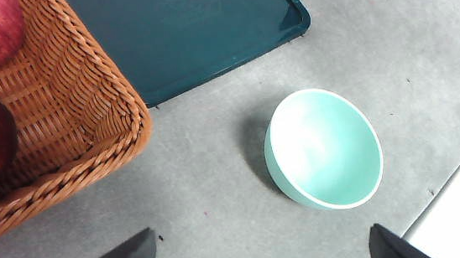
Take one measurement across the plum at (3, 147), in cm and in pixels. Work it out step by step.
True size ≈ 4.6 cm
Opposite edges: (3, 105), (3, 172)
Size in pixels = 172 - 105 = 67 px
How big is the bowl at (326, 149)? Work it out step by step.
True size ≈ 11.9 cm
Opposite edges: (263, 149), (381, 149)
Size in pixels = 381 - 263 = 118 px
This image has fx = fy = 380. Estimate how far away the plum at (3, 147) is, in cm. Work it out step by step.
Depth = focal length · true size / size in pixels = 380 · 4.6 / 67 = 26.1 cm
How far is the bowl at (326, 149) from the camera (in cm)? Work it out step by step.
Depth = focal length · true size / size in pixels = 380 · 11.9 / 118 = 38.3 cm
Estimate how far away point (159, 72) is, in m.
0.370
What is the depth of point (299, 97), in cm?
37.4
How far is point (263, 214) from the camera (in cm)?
36.0
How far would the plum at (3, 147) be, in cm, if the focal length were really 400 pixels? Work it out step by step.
Depth = focal length · true size / size in pixels = 400 · 4.6 / 67 = 27.5 cm
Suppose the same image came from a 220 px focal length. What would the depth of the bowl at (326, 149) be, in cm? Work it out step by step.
Depth = focal length · true size / size in pixels = 220 · 11.9 / 118 = 22.2 cm
